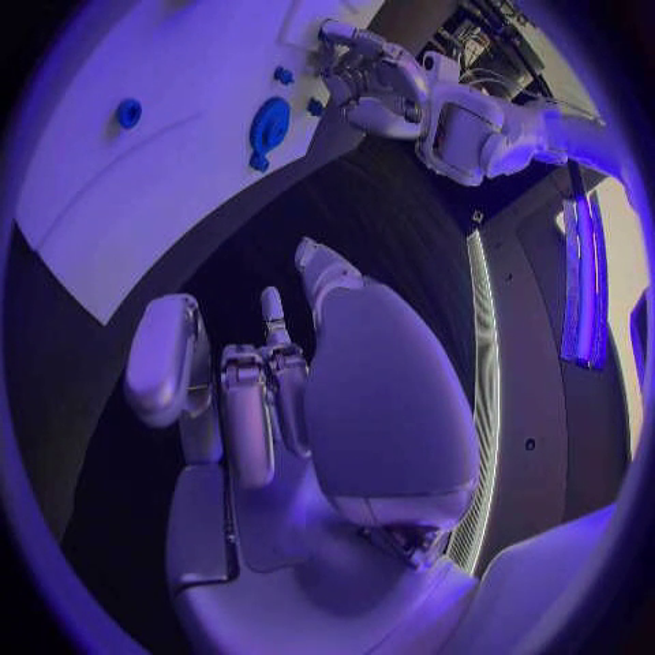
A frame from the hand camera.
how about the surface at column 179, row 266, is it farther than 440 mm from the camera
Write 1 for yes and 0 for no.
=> 0
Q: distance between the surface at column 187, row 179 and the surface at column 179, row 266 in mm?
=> It comes to 113 mm.
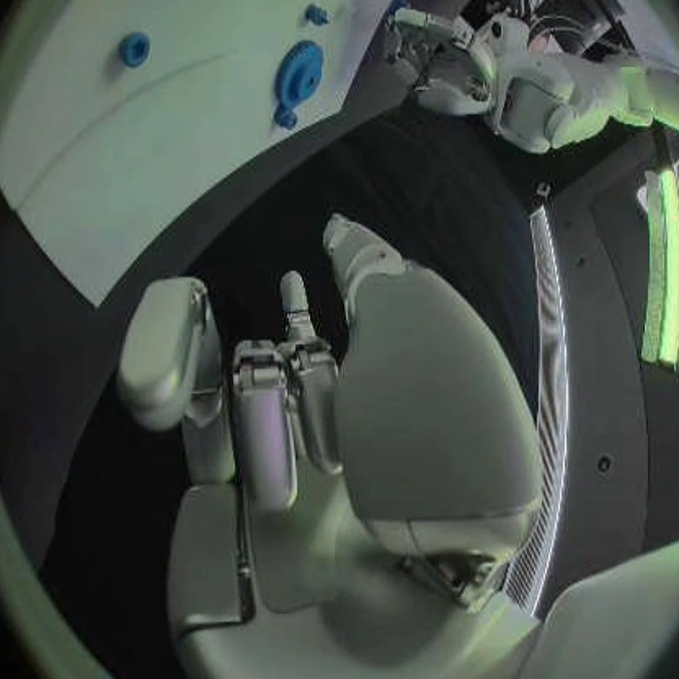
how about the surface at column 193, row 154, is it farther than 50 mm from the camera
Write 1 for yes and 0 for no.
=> 1
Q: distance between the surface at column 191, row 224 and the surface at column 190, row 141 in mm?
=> It comes to 95 mm.
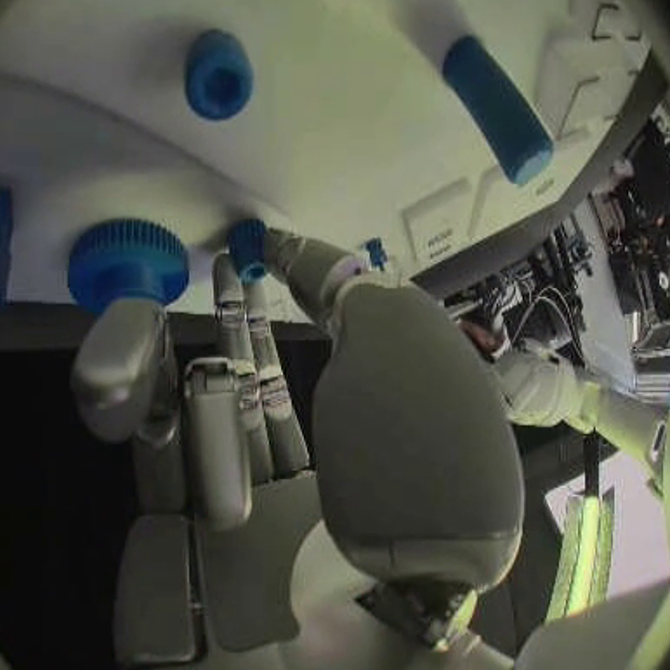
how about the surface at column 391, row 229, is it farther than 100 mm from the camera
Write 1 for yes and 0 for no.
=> 1
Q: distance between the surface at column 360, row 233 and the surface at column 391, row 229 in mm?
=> It comes to 30 mm.
